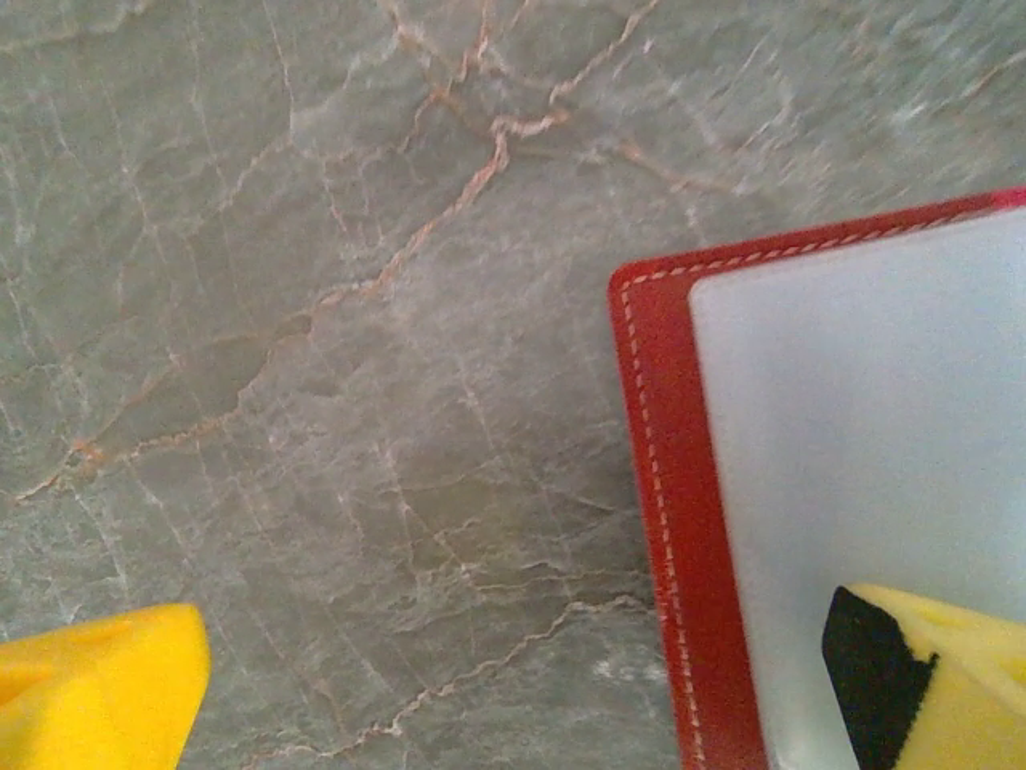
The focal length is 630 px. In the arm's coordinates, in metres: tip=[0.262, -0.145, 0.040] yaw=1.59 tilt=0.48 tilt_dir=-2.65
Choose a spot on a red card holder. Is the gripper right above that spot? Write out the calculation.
Red card holder: at (675, 469)
Spot straight below the gripper: (548, 564)
Error right in the image ≈ 0.023 m
Error up in the image ≈ 0.020 m
Image right, in the arm's axes = (cos(yaw), sin(yaw)) = (cos(1.59), sin(1.59)) = (-0.019, 1.000)
Image up, in the arm's axes = (-sin(yaw), cos(yaw)) = (-1.000, -0.019)
Move = error right · image right + error up · image up = 0.023 · (-0.019, 1.000) + 0.020 · (-1.000, -0.019) = (-0.020, 0.023) m
Target = tip + move = (0.262, -0.145) + (-0.020, 0.023) = (0.242, -0.122) m
Distance to move = √((-0.020)² + 0.023²) = 0.030 m
Lined up (within 0.02 m)? 0.030 ≥ 0.02, so no
